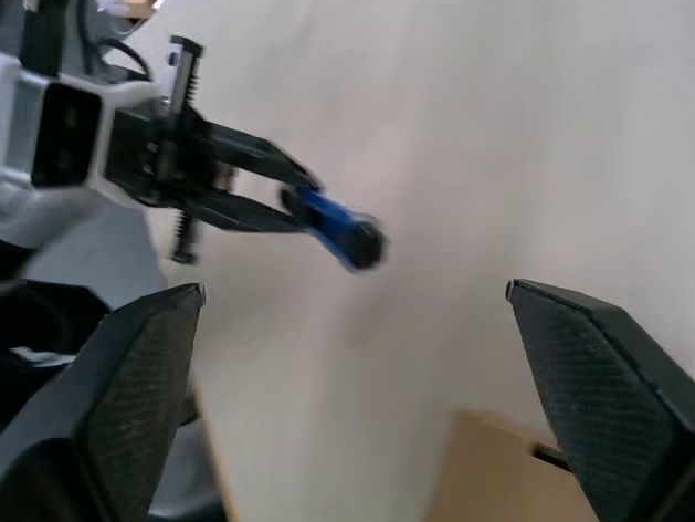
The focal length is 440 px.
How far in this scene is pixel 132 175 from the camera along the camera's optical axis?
188mm

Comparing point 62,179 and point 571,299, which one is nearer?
point 571,299

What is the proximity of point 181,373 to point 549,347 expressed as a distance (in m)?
0.072

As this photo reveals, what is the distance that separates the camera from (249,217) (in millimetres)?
189

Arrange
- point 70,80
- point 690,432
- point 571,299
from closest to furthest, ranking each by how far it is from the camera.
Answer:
point 690,432
point 571,299
point 70,80

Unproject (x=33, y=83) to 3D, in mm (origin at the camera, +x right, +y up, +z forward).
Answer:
(-107, 61, 145)

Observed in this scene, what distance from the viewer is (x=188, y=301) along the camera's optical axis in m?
0.092

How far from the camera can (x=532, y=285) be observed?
93 mm

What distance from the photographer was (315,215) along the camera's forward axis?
177mm

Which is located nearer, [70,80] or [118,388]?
[118,388]

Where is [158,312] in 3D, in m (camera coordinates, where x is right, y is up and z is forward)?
(-0.033, -0.009, 0.075)

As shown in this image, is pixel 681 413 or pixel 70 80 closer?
pixel 681 413

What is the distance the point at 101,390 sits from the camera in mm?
57

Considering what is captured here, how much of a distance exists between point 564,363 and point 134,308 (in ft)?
0.252

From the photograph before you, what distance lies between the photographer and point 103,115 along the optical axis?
0.576ft

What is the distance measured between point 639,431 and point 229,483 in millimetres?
248

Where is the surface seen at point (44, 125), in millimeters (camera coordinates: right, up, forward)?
(-106, 48, 149)

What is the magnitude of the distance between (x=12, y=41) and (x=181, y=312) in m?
0.133

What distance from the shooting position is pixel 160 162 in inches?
7.46

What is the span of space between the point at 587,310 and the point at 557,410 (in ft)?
0.069

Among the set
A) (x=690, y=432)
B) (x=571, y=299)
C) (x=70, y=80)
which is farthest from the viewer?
(x=70, y=80)

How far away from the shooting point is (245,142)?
0.195m

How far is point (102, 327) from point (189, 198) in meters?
0.137
